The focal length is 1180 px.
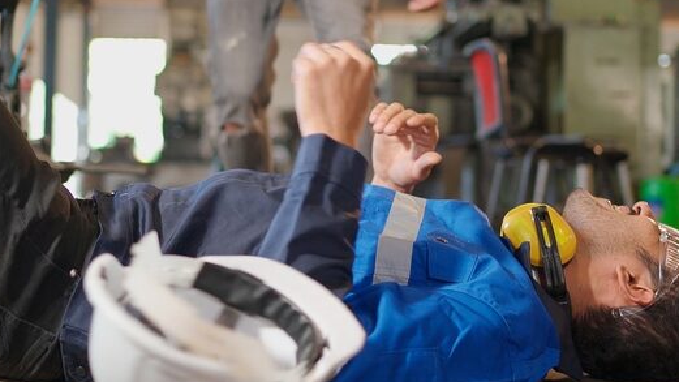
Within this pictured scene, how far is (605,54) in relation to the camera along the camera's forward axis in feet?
23.3

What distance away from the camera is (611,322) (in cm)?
157

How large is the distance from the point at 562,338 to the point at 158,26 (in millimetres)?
14020

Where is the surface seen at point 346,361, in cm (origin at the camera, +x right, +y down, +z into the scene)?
(1, 15, 105)

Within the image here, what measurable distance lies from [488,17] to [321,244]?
5870 millimetres

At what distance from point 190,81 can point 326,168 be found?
887 centimetres

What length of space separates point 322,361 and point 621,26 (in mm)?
6516

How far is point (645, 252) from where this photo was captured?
1551 mm

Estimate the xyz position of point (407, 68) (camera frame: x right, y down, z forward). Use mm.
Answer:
(393, -711, 6806)

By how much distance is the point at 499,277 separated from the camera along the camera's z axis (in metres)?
1.42

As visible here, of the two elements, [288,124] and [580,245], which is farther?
[288,124]

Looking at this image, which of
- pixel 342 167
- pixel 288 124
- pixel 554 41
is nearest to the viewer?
pixel 342 167

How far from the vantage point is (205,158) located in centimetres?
1027

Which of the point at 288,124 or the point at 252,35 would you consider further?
the point at 288,124

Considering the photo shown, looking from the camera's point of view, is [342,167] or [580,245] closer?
[342,167]

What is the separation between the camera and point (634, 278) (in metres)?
1.55

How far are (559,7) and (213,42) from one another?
4.92 metres

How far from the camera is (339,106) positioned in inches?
50.1

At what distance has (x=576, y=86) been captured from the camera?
7.05 metres

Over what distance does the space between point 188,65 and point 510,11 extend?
3658 mm

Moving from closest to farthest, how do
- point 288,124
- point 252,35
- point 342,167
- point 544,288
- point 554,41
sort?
point 342,167 < point 544,288 < point 252,35 < point 554,41 < point 288,124

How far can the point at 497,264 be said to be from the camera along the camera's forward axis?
1.46m

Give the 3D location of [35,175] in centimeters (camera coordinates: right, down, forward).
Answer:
(-36, -2, 140)
